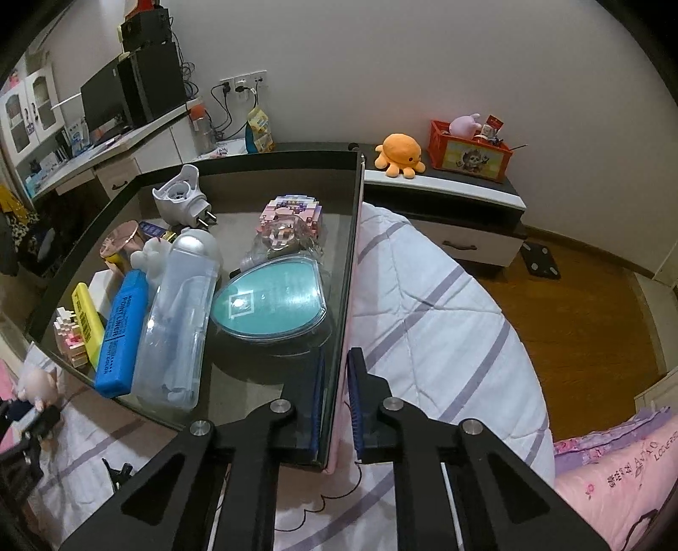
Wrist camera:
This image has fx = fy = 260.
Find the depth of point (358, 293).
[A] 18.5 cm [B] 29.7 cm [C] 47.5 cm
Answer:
A
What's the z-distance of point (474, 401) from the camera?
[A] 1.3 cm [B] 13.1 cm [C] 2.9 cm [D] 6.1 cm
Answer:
B
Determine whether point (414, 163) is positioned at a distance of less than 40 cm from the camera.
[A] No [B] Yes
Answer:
A
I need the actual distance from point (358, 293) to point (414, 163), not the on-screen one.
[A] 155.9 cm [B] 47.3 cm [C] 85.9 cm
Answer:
C
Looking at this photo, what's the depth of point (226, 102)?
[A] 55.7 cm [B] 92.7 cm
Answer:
B
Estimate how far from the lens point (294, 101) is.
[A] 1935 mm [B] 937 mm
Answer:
B
